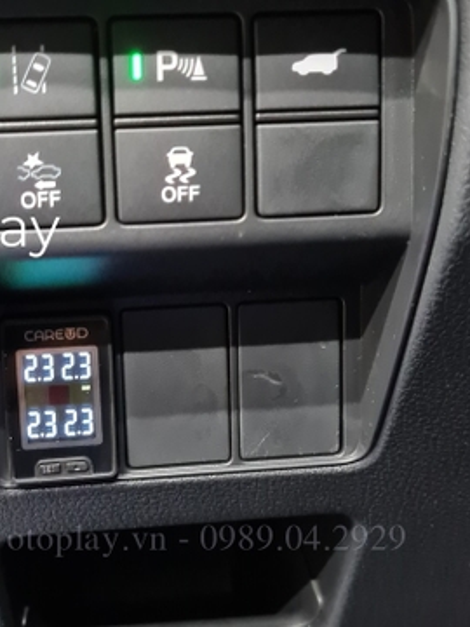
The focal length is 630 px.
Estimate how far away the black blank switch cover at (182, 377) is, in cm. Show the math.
Edge pixels: (172, 308), (178, 465)
Physical size ≈ 3.7 cm
Size in the image = sqrt((178 - 172)^2 + (465 - 308)^2) = 157 px
Depth = focal length * physical size / size in the image = 630 * 3.7 / 157 = 14.8 cm
